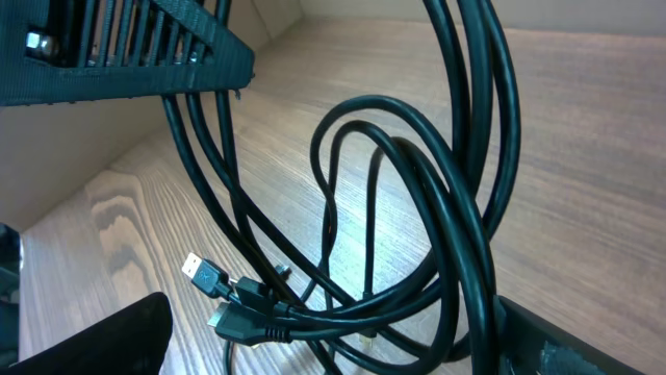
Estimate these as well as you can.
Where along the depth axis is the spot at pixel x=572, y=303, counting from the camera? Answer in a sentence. The spot at pixel x=572, y=303 is at a depth of 24.8 centimeters.
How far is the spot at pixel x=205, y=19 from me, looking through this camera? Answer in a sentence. Looking through the camera, the spot at pixel x=205, y=19 is about 11.7 centimeters away.
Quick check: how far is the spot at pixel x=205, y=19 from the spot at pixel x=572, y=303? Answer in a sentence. In the real scene, the spot at pixel x=205, y=19 and the spot at pixel x=572, y=303 are separated by 29.7 centimeters, point to point.
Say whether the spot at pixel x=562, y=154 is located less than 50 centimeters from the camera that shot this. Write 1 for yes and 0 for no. 1
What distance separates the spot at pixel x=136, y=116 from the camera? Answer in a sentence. Relative to the camera, the spot at pixel x=136, y=116 sits at a depth of 70.8 centimeters.
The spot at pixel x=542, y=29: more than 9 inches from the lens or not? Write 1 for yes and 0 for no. 1
